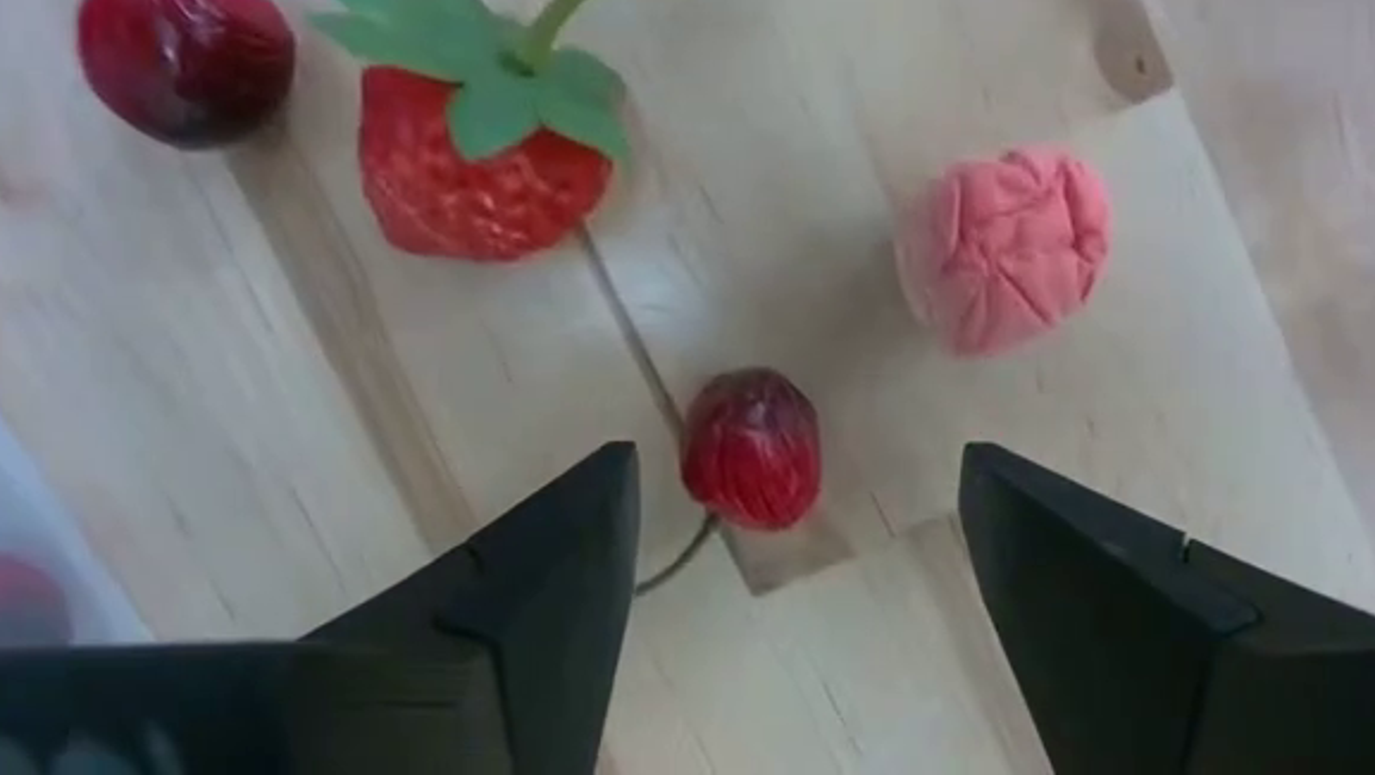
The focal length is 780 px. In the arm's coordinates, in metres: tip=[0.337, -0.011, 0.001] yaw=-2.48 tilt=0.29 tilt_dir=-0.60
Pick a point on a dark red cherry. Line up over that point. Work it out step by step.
Dark red cherry: at (751, 447)
Spot straight below the gripper: (824, 477)
Error right in the picture ≈ -0.010 m
Error up in the picture ≈ 0.005 m
Picture right, in the arm's axes = (cos(yaw), sin(yaw)) = (cos(-2.48), sin(-2.48)) = (-0.789, -0.614)
Picture up, in the arm's axes = (-sin(yaw), cos(yaw)) = (0.614, -0.789)
Move = error right × picture right + error up × picture up = -0.010 × (-0.789, -0.614) + 0.005 × (0.614, -0.789) = (0.011, 0.002) m
New position = tip + move = (0.337, -0.011) + (0.011, 0.002) = (0.348, -0.009) m
Distance to move = √(0.011² + 0.002²) = 0.011 m
Lined up before moving (within 0.02 m)? 0.011 < 0.02, so yes
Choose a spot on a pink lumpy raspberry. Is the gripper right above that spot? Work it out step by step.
Pink lumpy raspberry: at (1006, 244)
Spot straight below the gripper: (824, 477)
Error right in the picture ≈ 0.021 m
Error up in the picture ≈ 0.032 m
Picture right, in the arm's axes = (cos(yaw), sin(yaw)) = (cos(-2.48), sin(-2.48)) = (-0.789, -0.614)
Picture up, in the arm's axes = (-sin(yaw), cos(yaw)) = (0.614, -0.789)
Move = error right × picture right + error up × picture up = 0.021 × (-0.789, -0.614) + 0.032 × (0.614, -0.789) = (0.003, -0.038) m
New position = tip + move = (0.337, -0.011) + (0.003, -0.038) = (0.340, -0.049) m
Distance to move = √(0.003² + (-0.038)²) = 0.038 m
Lined up (within 0.02 m)? 0.038 ≥ 0.02, so no
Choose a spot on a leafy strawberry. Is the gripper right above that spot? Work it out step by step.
Leafy strawberry: at (477, 144)
Spot straight below the gripper: (824, 477)
Error right in the picture ≈ -0.038 m
Error up in the picture ≈ 0.042 m
Picture right, in the arm's axes = (cos(yaw), sin(yaw)) = (cos(-2.48), sin(-2.48)) = (-0.789, -0.614)
Picture up, in the arm's axes = (-sin(yaw), cos(yaw)) = (0.614, -0.789)
Move = error right × picture right + error up × picture up = -0.038 × (-0.789, -0.614) + 0.042 × (0.614, -0.789) = (0.056, -0.010) m
New position = tip + move = (0.337, -0.011) + (0.056, -0.010) = (0.393, -0.021) m
Distance to move = √(0.056² + (-0.010)²) = 0.057 m
Lined up (within 0.02 m)? 0.057 ≥ 0.02, so no
